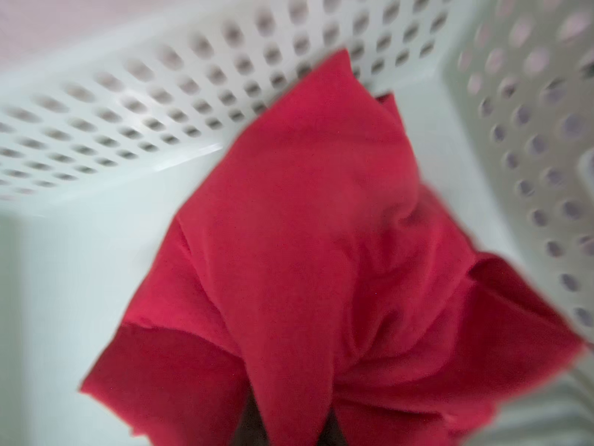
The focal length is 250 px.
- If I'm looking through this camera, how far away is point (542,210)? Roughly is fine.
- Around 5 in.
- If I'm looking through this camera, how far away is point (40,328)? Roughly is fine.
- Around 6 in.
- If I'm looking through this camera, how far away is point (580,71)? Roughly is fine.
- Around 4 in.
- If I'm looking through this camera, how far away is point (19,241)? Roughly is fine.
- Around 7 in.
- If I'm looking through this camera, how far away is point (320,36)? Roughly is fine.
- Around 4 in.
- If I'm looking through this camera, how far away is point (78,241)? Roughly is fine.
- Around 6 in.
